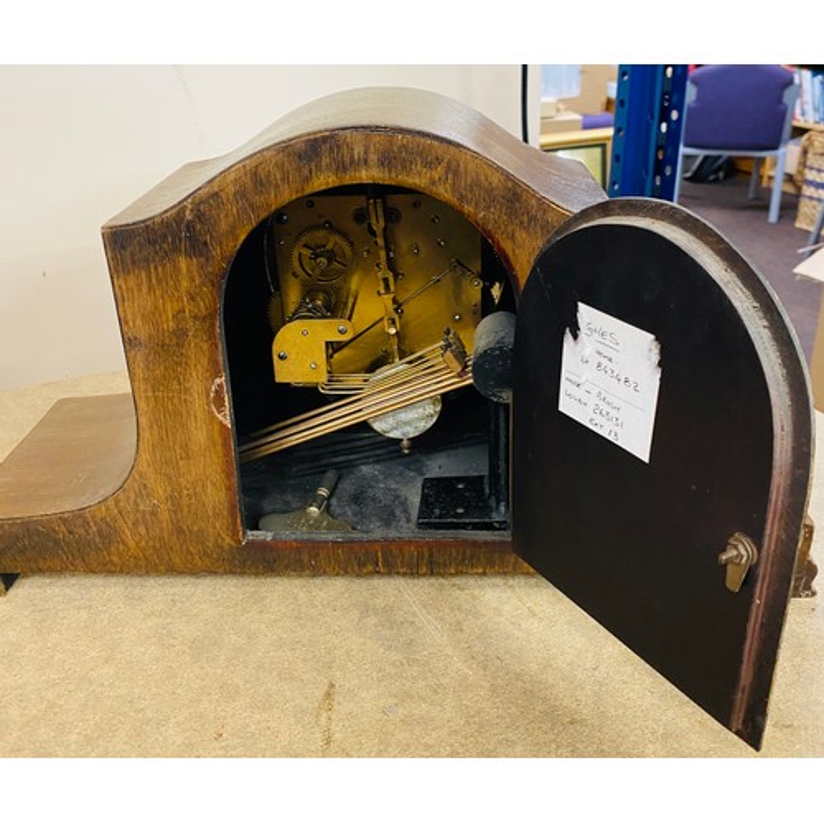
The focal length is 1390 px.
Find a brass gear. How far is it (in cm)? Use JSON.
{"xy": [322, 254], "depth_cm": 75.6}
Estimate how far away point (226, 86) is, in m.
0.953
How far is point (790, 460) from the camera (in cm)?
51.1
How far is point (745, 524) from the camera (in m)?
0.527
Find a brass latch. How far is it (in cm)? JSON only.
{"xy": [739, 559], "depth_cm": 52.8}
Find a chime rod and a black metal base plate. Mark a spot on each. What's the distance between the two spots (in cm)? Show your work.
Chime rod: at (351, 416), depth ≈ 72.2 cm
Black metal base plate: at (458, 505), depth ≈ 72.1 cm
Gap across the image ≈ 7.2 cm
Depth gap = 72.2 - 72.1 = 0.1 cm
Total distance = √(gap across the image² + depth gap²) = √(7.2² + 0.1²) = 7.2 cm
